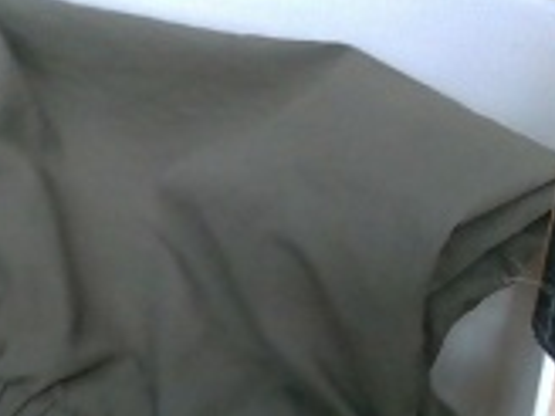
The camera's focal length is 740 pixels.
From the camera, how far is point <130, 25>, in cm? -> 24.6
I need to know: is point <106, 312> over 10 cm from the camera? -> Yep.
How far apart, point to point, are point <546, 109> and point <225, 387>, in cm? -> 11.3
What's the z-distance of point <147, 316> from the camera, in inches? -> 8.0
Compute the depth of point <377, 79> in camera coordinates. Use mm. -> 213
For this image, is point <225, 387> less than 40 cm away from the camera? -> Yep.
